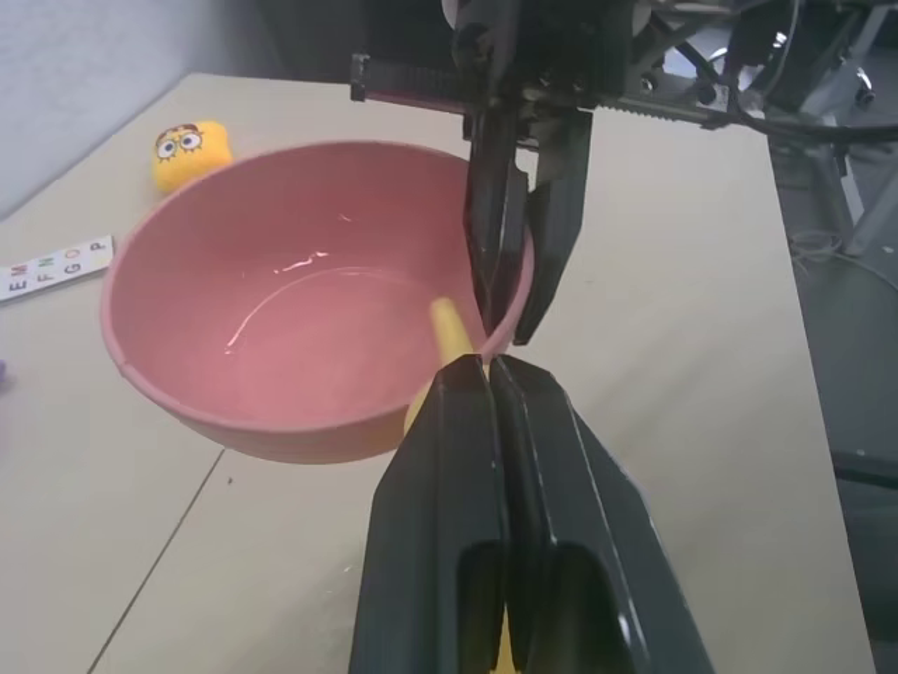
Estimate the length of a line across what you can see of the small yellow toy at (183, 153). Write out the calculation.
Actual size ~ 7.9 cm
Opposite edges: (152, 169), (226, 132)
Apparent size = sqrt((226 - 152)**2 + (169 - 132)**2) = 83 px
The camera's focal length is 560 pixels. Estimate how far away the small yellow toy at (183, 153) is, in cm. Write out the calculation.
Distance from the camera = focal length * actual size / apparent size = 560 * 7.9 / 83 = 53.3 cm
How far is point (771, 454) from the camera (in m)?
0.335
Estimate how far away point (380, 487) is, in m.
0.069
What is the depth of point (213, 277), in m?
0.193
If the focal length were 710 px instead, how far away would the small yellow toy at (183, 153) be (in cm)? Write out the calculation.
Distance from the camera = focal length * actual size / apparent size = 710 * 7.9 / 83 = 67.6 cm
